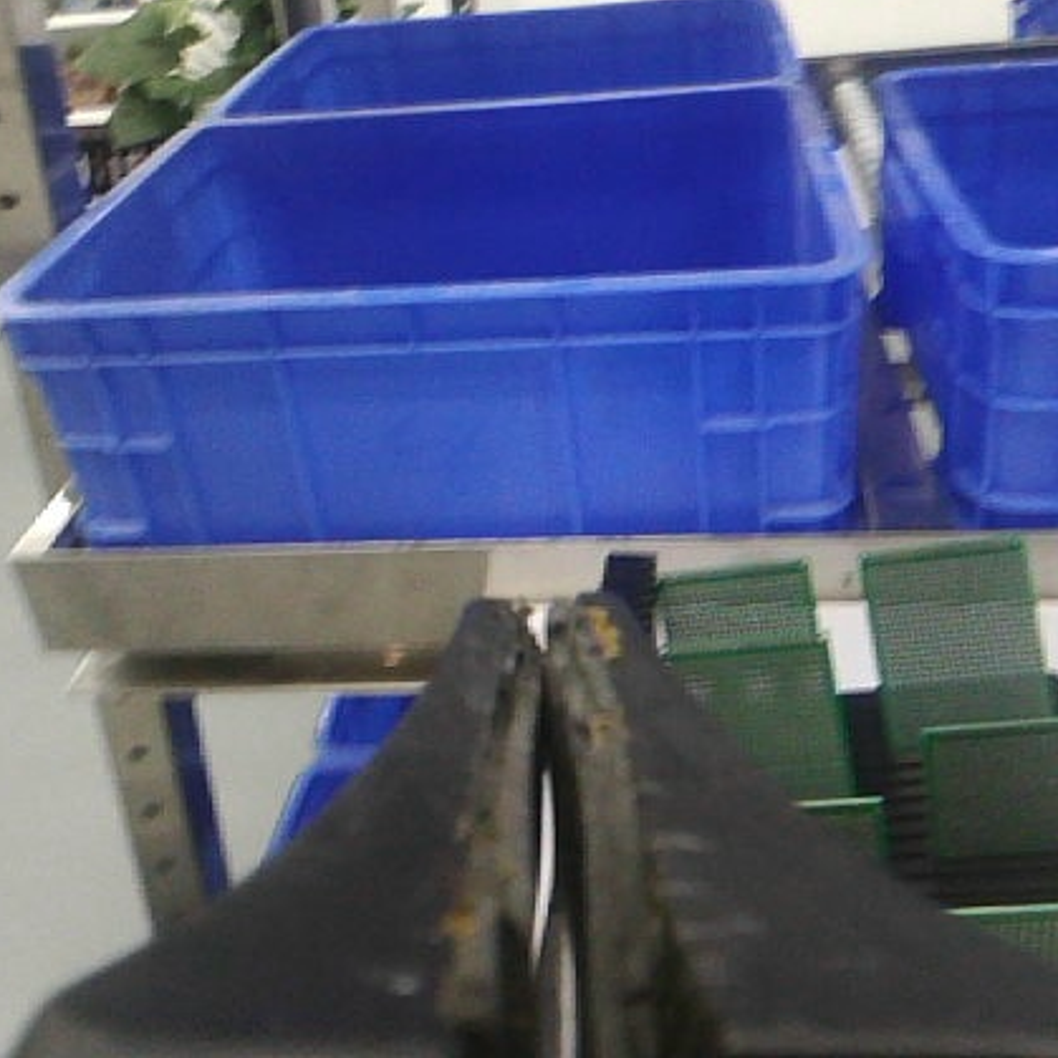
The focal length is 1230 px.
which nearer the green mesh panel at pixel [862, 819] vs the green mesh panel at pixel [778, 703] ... The green mesh panel at pixel [862, 819]
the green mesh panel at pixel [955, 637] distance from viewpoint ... 469 mm
